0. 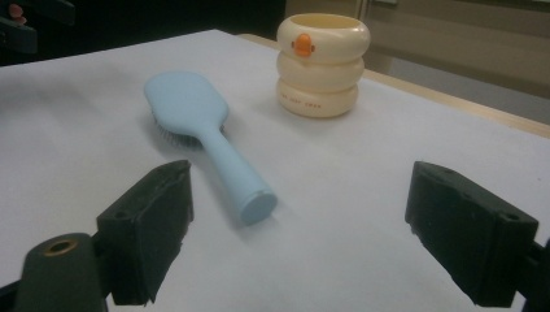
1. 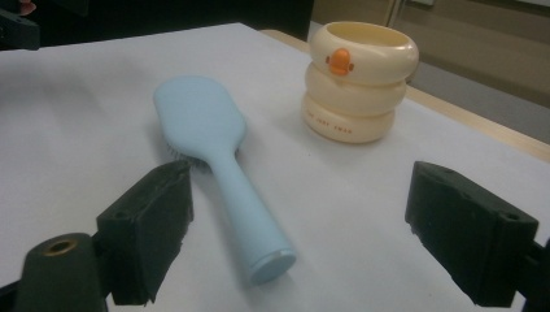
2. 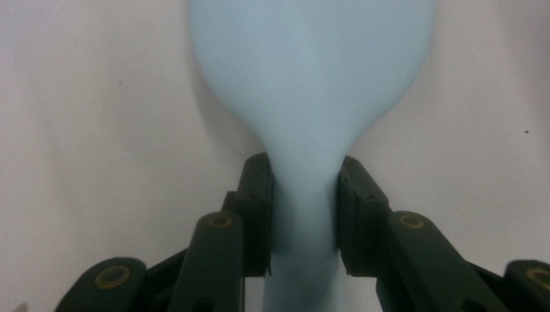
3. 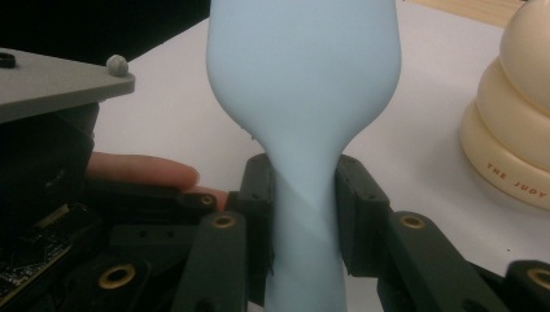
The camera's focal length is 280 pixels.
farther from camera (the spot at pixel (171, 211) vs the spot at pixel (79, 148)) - the spot at pixel (171, 211)
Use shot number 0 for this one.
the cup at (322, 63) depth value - 296 millimeters
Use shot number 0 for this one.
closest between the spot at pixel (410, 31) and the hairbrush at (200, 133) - the hairbrush at (200, 133)
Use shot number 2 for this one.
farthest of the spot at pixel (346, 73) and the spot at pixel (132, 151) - the spot at pixel (132, 151)
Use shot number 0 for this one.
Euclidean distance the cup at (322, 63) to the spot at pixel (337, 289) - 218 millimeters
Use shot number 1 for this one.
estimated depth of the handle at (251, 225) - 175 millimeters
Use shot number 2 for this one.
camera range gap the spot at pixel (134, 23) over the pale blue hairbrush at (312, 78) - 35 millimeters
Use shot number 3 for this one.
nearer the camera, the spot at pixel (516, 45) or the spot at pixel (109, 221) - the spot at pixel (109, 221)
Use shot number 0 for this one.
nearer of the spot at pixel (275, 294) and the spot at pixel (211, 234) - the spot at pixel (275, 294)
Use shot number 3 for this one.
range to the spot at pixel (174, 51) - 371 millimeters
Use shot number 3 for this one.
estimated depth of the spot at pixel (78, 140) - 78 millimeters
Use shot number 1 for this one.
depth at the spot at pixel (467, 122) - 404 millimeters
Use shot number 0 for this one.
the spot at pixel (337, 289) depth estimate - 173 millimeters
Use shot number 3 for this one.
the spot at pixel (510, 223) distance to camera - 180 millimeters
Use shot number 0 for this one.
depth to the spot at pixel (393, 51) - 1668 millimeters
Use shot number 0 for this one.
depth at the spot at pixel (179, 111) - 273 millimeters
